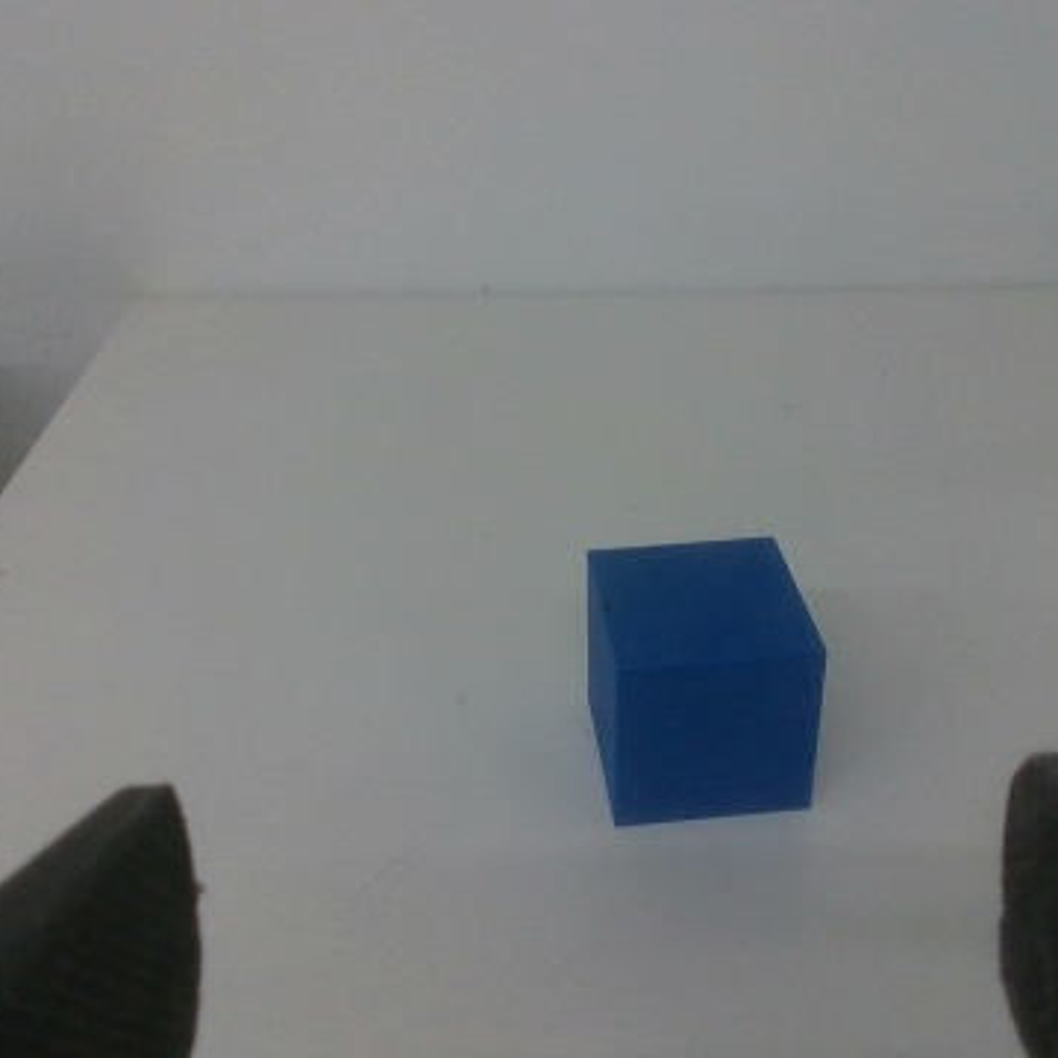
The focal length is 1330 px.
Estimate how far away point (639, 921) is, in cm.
31.0
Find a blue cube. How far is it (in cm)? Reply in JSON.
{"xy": [706, 656], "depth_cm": 30.7}
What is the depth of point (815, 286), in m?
0.637
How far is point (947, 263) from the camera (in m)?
0.630
